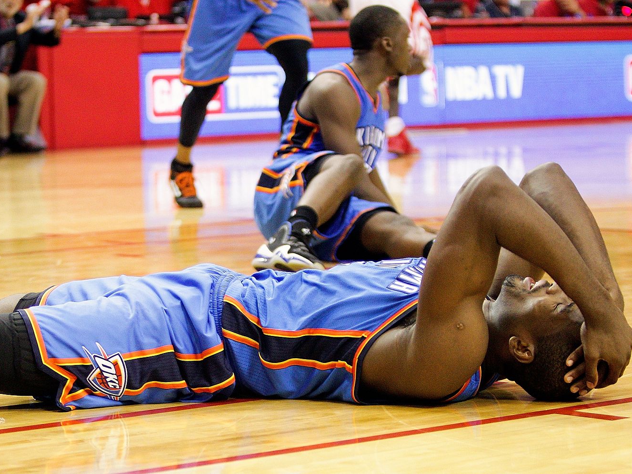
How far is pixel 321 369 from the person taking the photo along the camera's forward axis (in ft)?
12.5

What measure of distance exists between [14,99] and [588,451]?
14603mm

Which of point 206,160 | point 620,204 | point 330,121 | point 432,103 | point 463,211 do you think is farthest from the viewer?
point 432,103

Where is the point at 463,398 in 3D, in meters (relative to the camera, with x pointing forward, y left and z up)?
(3.77, -0.27, -0.29)

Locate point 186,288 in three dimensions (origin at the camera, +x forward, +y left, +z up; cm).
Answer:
(397, 25, -10)

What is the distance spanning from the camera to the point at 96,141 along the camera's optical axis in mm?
18402

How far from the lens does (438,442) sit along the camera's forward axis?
3.20m

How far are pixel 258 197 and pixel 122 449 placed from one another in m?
4.24

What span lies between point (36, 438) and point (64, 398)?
0.34 meters

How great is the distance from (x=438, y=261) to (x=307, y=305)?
0.48 meters

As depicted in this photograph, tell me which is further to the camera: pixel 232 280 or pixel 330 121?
pixel 330 121

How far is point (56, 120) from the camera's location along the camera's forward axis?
58.8 feet

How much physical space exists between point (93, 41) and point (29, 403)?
14.2 m

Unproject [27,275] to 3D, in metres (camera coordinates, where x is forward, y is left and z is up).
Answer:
(6.53, 0.91, -0.12)

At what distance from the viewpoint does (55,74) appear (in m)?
17.7

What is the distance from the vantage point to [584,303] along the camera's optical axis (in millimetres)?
3399

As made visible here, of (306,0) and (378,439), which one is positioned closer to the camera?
(378,439)

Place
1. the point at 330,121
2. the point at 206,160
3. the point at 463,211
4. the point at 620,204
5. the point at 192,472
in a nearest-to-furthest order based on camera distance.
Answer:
the point at 192,472 < the point at 463,211 < the point at 330,121 < the point at 620,204 < the point at 206,160

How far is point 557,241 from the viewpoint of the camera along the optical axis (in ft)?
11.2

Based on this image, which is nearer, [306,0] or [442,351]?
[442,351]

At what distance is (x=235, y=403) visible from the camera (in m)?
3.84

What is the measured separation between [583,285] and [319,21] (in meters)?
17.6

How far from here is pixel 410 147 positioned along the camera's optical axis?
16.1m
